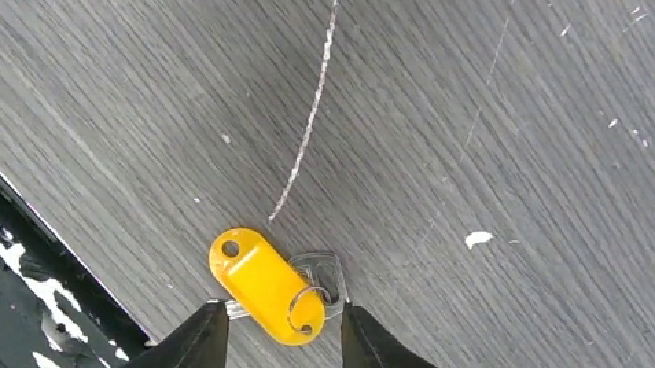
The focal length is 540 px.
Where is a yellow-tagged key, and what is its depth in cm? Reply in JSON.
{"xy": [247, 267], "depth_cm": 18.5}
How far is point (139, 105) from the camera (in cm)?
17.5
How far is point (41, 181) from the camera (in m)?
0.18
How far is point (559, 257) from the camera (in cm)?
18.9
